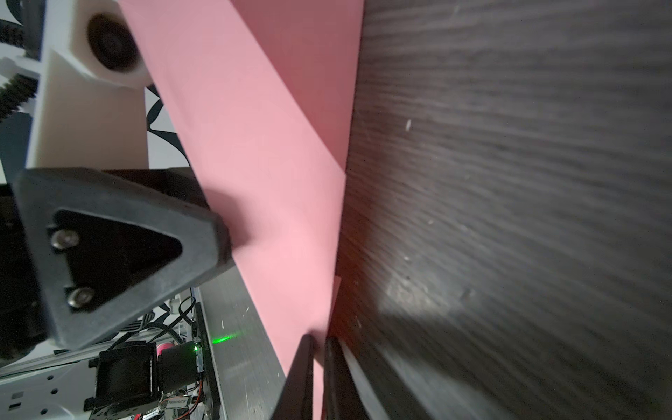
Along the camera's viewing axis, the surface at [191, 39] is 2.7 inches out.
From the viewpoint of this photo, the surface at [435, 78] is 2.4 inches away.
The distance between the camera and the surface at [81, 69] comes out to 3.6 inches.
The photo places the surface at [214, 97] at a depth of 2.8 inches.
The surface at [435, 78] and the surface at [401, 27] are 0.8 inches apart.
From the viewpoint of this photo, the surface at [401, 27] is 2.7 inches away.
The estimated depth of the surface at [415, 206] from the camera is 2.7 inches.
